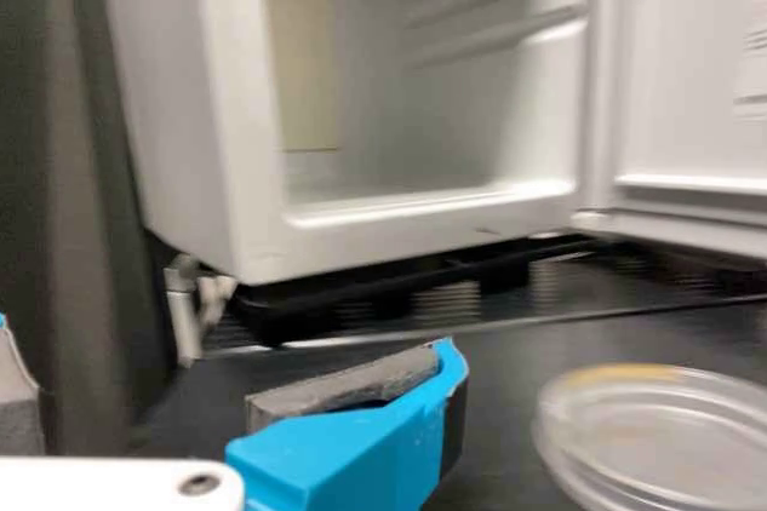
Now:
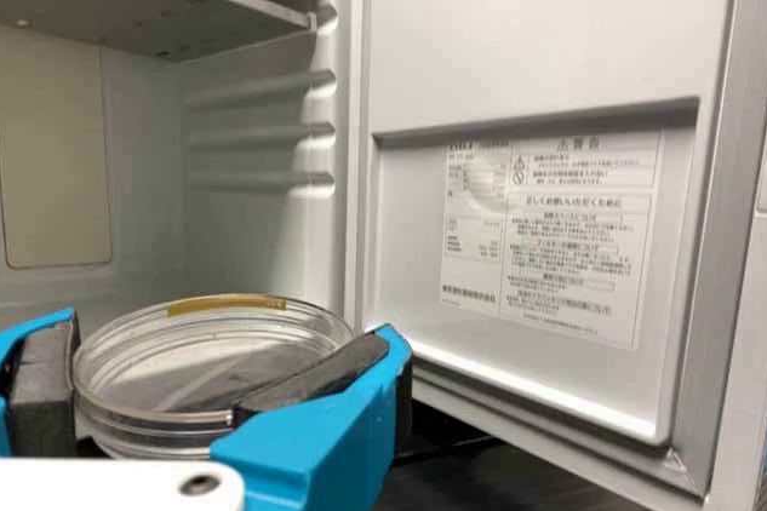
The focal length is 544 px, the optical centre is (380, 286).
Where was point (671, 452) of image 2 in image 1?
out of view
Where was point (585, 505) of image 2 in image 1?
out of view
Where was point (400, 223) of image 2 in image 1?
[668, 40]
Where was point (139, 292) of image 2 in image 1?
[365, 178]
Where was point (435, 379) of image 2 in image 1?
[716, 215]
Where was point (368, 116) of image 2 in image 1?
out of view
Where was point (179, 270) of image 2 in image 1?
[399, 156]
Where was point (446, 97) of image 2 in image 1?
out of view
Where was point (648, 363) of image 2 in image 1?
out of view
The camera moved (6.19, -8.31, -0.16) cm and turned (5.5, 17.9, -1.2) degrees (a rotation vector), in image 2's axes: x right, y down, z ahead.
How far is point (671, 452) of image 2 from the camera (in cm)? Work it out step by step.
Match in image 1: out of view, so can't triangulate
Depth ≈ 29.0 cm
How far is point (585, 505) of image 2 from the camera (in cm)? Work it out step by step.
Match in image 1: out of view, so can't triangulate
Depth ≈ 38.1 cm
